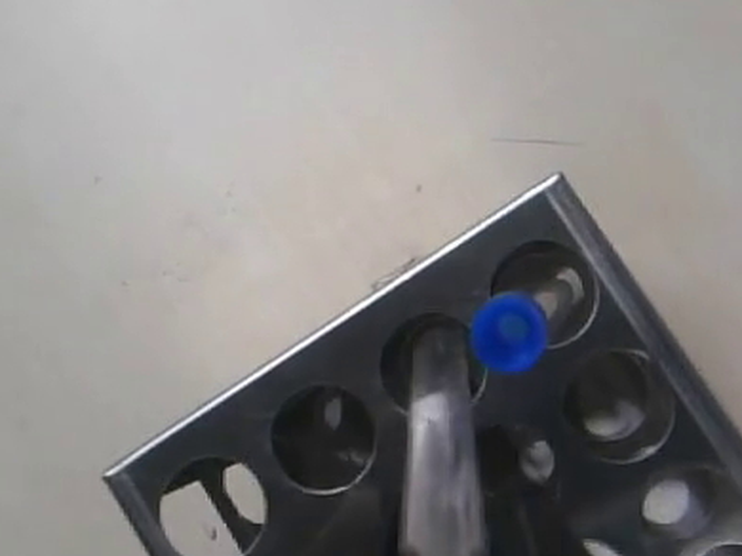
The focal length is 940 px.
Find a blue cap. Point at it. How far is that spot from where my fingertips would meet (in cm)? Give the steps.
Where the fingertips would meet: at (448, 551), depth ≈ 12.0 cm
Blue cap: at (512, 322), depth ≈ 14.8 cm
Forward = object depth - fingertip depth = 14.8 - 12.0 = 2.8 cm
Right of the fingertips ≈ 1.0 cm
Down from the fingertips ≈ -2.9 cm
Total distance = sqrt(forward^2 + right^2 + down^2) = sqrt(2.8^2 + 1.0^2 + (-2.9)^2) = 4.2 cm
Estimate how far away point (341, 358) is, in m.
0.18
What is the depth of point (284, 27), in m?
0.28
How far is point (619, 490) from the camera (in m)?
0.18
